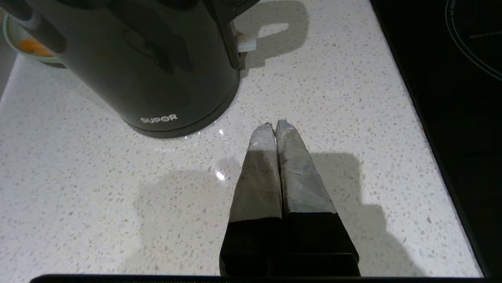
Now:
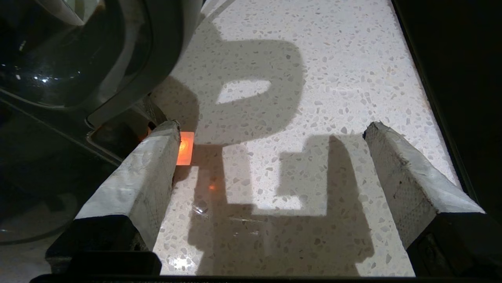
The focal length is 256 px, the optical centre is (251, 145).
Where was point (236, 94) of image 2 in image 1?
[269, 31]
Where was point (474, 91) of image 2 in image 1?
[405, 19]
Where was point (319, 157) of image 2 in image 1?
[321, 58]
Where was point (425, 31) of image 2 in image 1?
out of view
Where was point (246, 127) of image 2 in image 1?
[278, 47]
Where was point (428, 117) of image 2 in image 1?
[380, 34]
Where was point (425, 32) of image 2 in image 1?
out of view
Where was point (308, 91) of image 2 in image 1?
[312, 26]
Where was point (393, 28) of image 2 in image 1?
out of view
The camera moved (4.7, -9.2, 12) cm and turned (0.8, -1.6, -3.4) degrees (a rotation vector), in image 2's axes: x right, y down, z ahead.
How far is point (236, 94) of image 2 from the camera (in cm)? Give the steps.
Match in image 1: (269, 31)
Lens distortion: small
Corrected for the turn = (269, 31) rotated by (-0.8, 1.6, 3.4) degrees = (283, 36)
Disparity in y = 36 - 94 = -58 px
Pixels from centre = 36 - 145 = -109 px
Depth = (focal length * move down - pixels from centre * move ahead) / disparity = (256 * (-9.2) - (-109) * 12) / (-58) = (-2355.2 - (-1308)) / (-58) = -1047.2 / (-58) = 18.1 cm
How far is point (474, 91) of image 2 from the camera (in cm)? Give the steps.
Match in image 1: (405, 19)
Lens distortion: small
Corrected for the turn = (405, 19) rotated by (-0.8, 1.6, 3.4) degrees = (421, 31)
Disparity in y = 31 - 91 = -60 px
Pixels from centre = 31 - 145 = -114 px
Depth = (focal length * move down - pixels from centre * move ahead) / disparity = (256 * (-9.2) - (-114) * 12) / (-60) = (-2355.2 - (-1368)) / (-60) = -987.2 / (-60) = 16.5 cm
